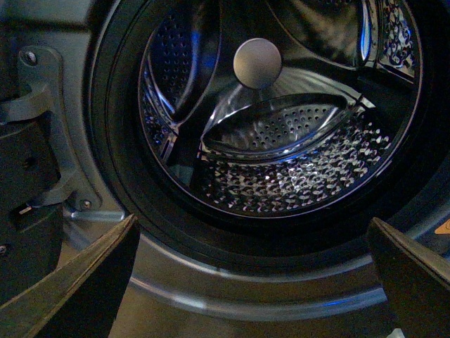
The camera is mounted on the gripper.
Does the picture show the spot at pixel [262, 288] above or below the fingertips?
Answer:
Below.
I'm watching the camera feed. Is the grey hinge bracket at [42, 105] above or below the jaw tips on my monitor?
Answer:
Above.
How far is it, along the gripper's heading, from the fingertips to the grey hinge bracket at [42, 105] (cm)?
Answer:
14.0cm.
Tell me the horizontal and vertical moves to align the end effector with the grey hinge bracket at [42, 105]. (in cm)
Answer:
Left 15.6cm, up 0.2cm.
